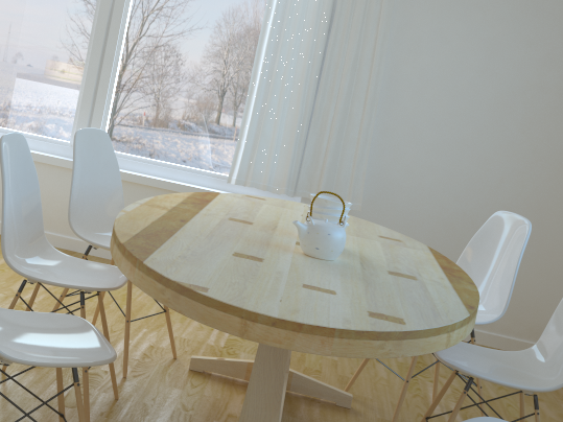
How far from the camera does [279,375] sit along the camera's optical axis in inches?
104

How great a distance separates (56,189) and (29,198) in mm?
2353

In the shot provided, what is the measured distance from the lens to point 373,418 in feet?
12.8

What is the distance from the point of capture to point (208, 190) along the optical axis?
5517 millimetres

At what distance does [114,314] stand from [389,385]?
1.32 m

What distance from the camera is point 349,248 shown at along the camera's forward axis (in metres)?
3.33

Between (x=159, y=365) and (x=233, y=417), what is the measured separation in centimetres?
52

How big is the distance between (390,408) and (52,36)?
120 inches

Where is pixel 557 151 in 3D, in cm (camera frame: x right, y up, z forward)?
(156, 35, 543)

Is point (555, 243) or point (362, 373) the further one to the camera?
point (555, 243)

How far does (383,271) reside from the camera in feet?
9.94

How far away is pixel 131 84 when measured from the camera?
5.60 m

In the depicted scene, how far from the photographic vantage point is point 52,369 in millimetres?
3615

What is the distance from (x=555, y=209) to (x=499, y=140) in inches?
19.3

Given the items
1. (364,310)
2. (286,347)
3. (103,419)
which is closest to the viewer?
(286,347)

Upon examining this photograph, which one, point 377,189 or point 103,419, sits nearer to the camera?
point 103,419

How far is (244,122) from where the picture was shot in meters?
5.46

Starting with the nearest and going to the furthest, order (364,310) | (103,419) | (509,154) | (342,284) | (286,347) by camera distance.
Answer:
1. (286,347)
2. (364,310)
3. (342,284)
4. (103,419)
5. (509,154)

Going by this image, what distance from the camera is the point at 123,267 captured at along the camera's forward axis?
99.2 inches

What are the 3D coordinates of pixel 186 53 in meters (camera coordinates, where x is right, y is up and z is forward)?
(-0.58, 0.95, 5.56)

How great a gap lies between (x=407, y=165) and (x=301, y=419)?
2163mm

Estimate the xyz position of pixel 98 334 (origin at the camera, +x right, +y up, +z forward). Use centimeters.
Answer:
(-51, -34, 259)

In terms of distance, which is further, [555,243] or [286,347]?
[555,243]
